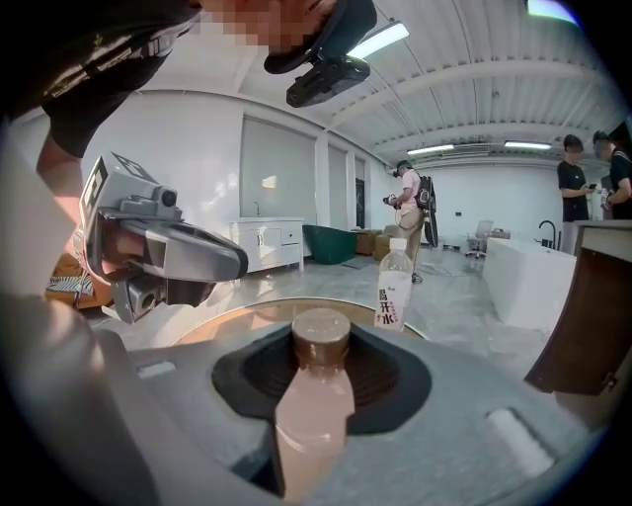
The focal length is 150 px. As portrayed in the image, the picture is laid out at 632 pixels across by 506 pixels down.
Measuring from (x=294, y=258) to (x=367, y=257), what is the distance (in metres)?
1.65

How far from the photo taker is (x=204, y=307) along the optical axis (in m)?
1.16

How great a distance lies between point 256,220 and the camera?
175.1 centimetres

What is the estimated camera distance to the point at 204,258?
9.3cm

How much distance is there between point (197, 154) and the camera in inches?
60.02

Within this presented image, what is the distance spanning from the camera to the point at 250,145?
2099mm

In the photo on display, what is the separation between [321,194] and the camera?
10.288 feet

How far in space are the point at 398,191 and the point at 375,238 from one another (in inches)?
127.31

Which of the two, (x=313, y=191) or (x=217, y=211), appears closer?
(x=217, y=211)

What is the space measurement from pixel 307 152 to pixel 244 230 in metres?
2.28

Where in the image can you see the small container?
(314, 400)

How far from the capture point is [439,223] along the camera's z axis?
402.9 cm

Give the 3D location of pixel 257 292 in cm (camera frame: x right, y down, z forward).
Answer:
(-70.0, 48.5, 157.4)

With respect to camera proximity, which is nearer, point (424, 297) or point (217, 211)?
point (424, 297)

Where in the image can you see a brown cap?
[318,337]

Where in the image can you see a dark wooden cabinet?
[583,327]

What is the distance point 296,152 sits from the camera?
270.0 cm

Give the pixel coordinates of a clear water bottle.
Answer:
(394, 297)

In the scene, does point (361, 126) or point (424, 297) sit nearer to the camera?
point (424, 297)

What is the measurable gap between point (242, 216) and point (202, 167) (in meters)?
0.95

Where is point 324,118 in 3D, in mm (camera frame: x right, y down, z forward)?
(104, -2750, 2542)
